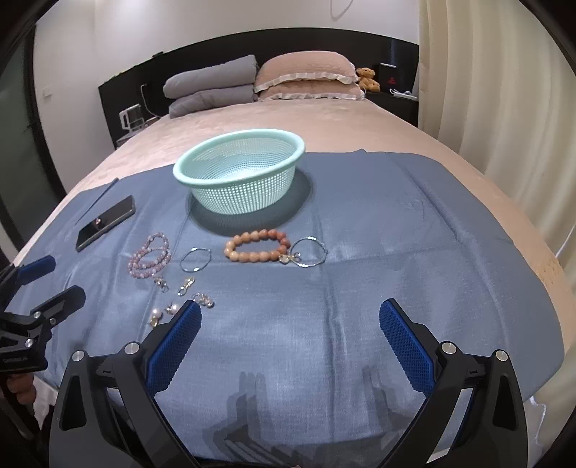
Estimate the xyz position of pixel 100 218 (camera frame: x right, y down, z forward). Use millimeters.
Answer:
(-392, -45, 339)

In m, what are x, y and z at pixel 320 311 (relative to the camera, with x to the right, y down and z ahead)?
(0.032, 0.069, 0.205)

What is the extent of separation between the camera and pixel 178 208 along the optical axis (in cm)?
34.2

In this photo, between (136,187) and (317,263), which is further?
(136,187)

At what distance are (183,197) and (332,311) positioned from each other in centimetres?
31.6

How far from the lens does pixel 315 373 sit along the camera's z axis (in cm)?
16.3

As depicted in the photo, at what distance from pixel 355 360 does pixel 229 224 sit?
0.237 m

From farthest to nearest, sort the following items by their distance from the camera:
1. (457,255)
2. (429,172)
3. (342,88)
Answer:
(342,88) > (429,172) > (457,255)

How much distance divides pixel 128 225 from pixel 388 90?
6.125 feet

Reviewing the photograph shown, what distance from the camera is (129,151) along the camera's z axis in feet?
2.431

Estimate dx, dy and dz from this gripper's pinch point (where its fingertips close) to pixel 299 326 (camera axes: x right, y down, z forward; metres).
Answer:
(0.010, 0.044, 0.066)

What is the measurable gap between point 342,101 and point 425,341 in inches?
51.21

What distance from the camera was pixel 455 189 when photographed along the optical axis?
1.118 ft

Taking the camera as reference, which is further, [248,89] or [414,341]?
[248,89]

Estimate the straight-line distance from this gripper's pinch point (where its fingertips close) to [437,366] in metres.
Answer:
0.091

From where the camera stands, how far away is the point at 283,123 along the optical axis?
2.227 ft

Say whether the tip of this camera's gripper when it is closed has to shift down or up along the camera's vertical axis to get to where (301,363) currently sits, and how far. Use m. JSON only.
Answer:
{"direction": "down", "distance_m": 0.070}

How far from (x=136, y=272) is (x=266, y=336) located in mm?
196

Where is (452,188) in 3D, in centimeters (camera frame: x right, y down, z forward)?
(32.9, -10.3, 34.3)

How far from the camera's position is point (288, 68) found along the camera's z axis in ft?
3.532

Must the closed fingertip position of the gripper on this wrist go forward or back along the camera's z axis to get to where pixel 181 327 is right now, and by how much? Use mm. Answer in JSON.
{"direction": "back", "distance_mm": 45}

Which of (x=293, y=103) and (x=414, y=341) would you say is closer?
(x=414, y=341)

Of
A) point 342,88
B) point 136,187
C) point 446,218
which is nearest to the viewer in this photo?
point 446,218

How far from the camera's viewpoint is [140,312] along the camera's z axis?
203 mm

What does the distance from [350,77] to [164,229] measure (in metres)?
1.358

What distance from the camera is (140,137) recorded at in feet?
2.943

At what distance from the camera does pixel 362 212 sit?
0.996 ft
